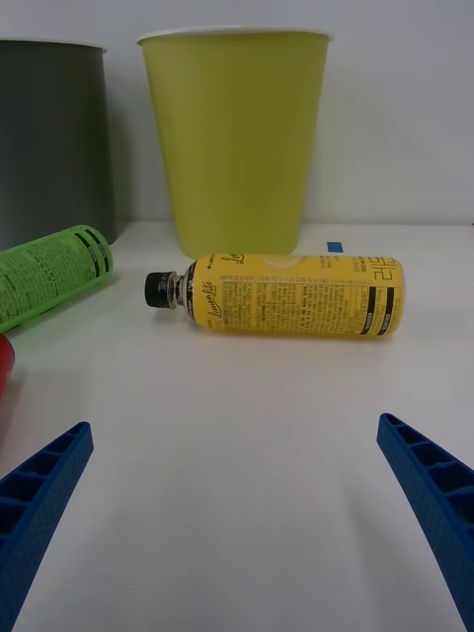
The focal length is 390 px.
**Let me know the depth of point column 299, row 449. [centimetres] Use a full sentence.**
From the lens, point column 299, row 449 is about 22.6 centimetres away.

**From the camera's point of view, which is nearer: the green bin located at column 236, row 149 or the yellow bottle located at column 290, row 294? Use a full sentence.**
Of the two, the green bin located at column 236, row 149 and the yellow bottle located at column 290, row 294, the one nearest the camera is the yellow bottle.

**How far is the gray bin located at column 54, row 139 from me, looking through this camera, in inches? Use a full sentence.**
The estimated depth of the gray bin located at column 54, row 139 from the camera is 16.6 inches.

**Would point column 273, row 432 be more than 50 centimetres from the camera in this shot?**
no

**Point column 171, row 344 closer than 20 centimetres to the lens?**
no

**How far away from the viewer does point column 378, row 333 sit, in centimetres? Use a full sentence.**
From where the picture was taken, point column 378, row 333 is about 30.9 centimetres away.

